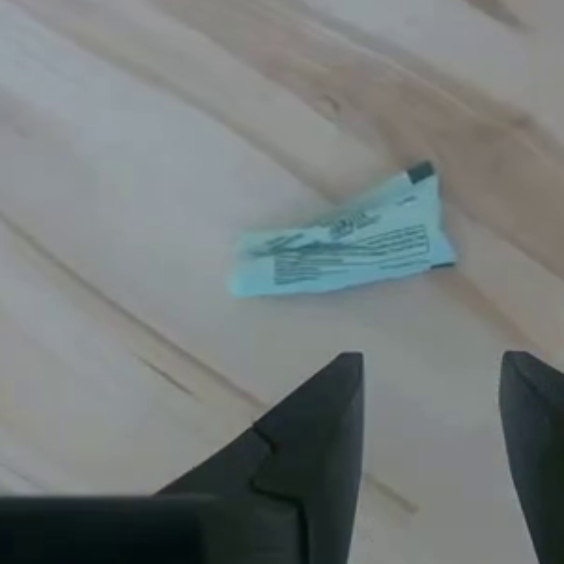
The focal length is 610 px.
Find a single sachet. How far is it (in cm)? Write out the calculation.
Position in the image: (342, 243)
Opposite edges: (232, 267), (441, 212)
Size in pixels = sqrt((441 - 232)**2 + (267 - 212)**2) = 216 px
Physical size ~ 5.9 cm
Depth = focal length * physical size / size in pixels = 610 * 5.9 / 216 = 16.7 cm
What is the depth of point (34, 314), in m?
0.177
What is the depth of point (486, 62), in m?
0.164
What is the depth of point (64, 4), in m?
0.167
